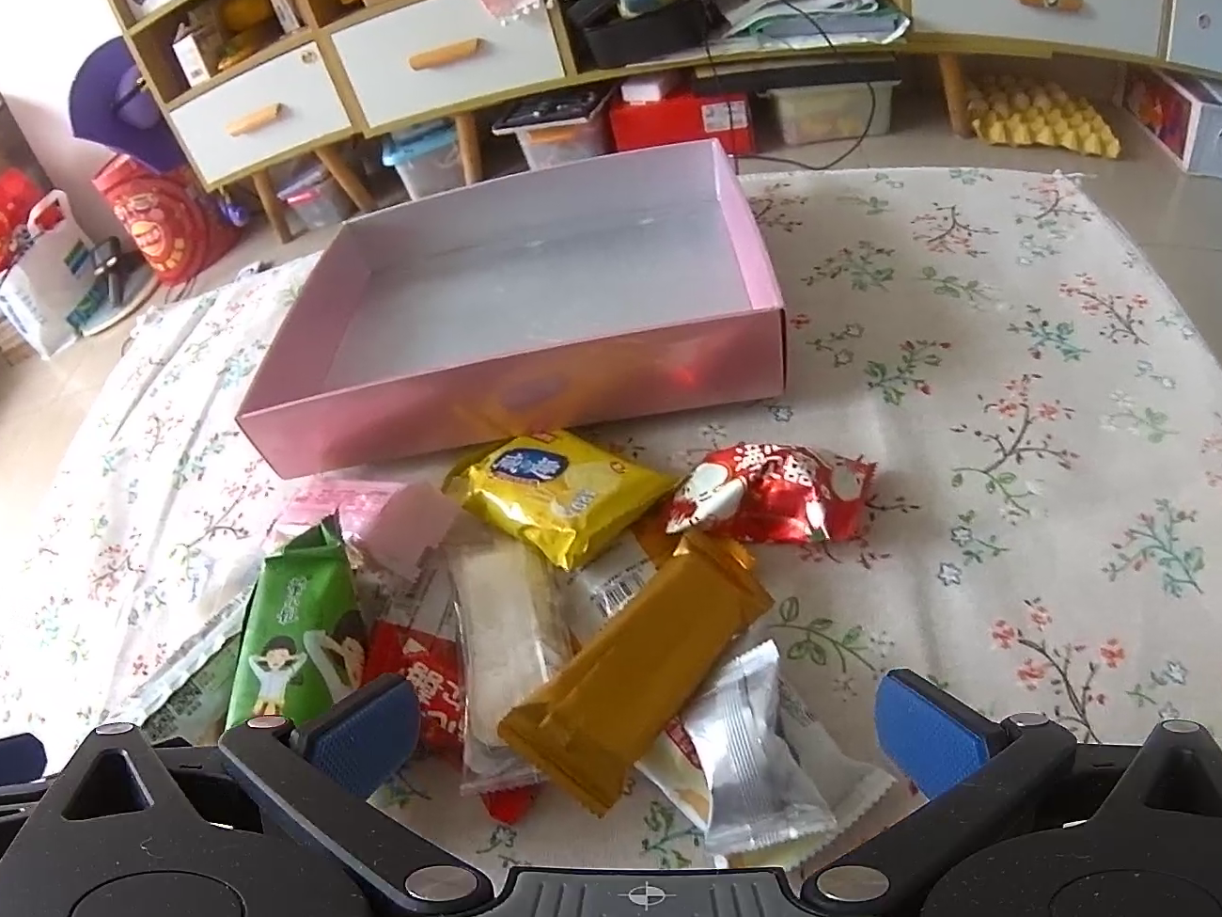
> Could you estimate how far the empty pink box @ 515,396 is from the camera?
Roughly 0.288 m.
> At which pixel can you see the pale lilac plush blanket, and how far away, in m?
Can't see any pale lilac plush blanket.
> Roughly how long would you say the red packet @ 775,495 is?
Roughly 0.072 m.
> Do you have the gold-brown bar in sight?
Yes.
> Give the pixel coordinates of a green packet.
296,640
